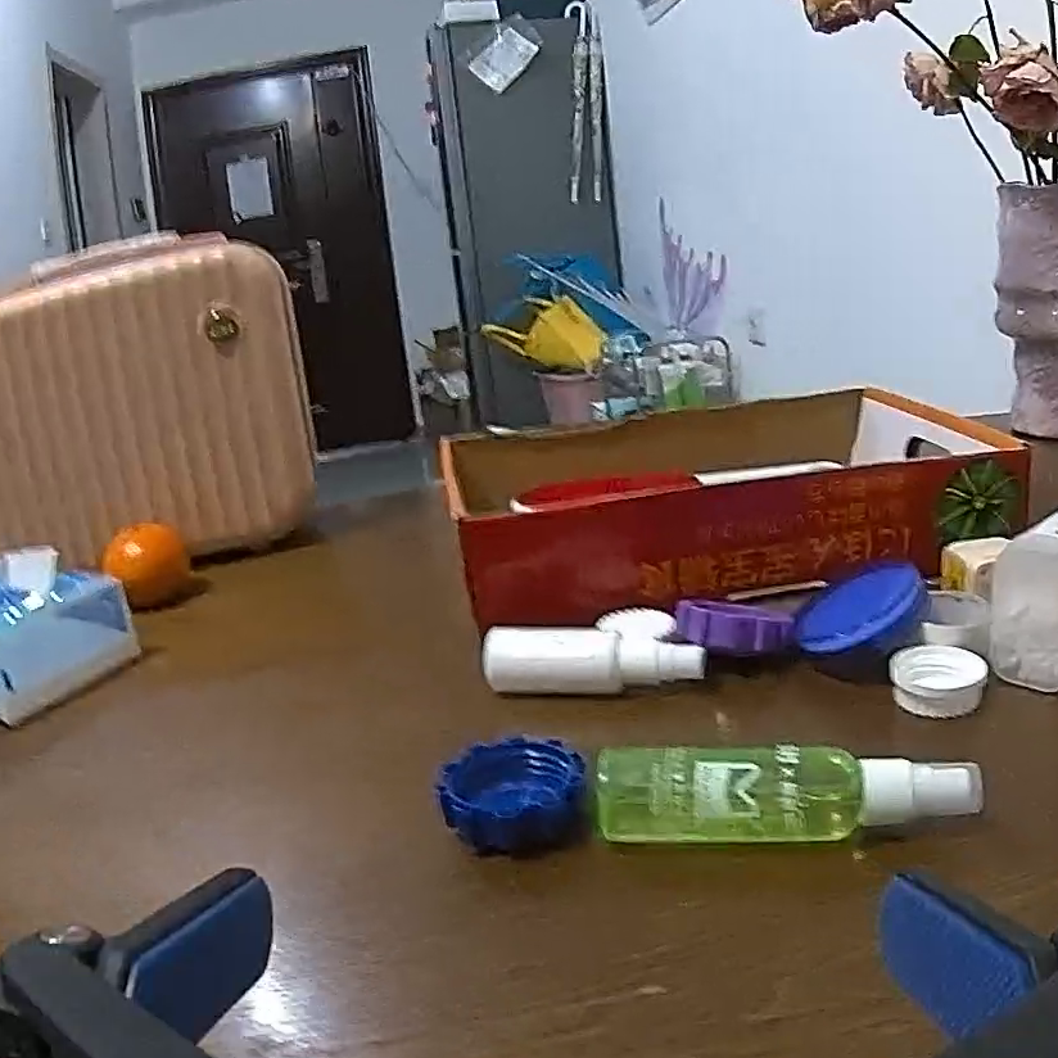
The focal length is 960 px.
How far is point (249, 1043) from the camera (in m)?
0.253
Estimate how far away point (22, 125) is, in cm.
253.9
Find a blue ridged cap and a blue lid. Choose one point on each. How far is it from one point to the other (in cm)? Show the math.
Blue ridged cap: pixel (515, 795), depth: about 33.8 cm
Blue lid: pixel (868, 619), depth: about 41.0 cm
Difference in the image plane: about 16.3 cm
Depth difference = 41.0 - 33.8 = 7.2 cm
Distance = sqrt(difference in the image plane^2 + depth difference^2) = sqrt(16.3^2 + 7.2^2) = 17.8 cm
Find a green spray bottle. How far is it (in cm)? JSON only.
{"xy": [727, 795], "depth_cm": 30.7}
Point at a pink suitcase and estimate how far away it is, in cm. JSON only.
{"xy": [111, 414], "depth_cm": 63.4}
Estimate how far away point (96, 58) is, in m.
3.374
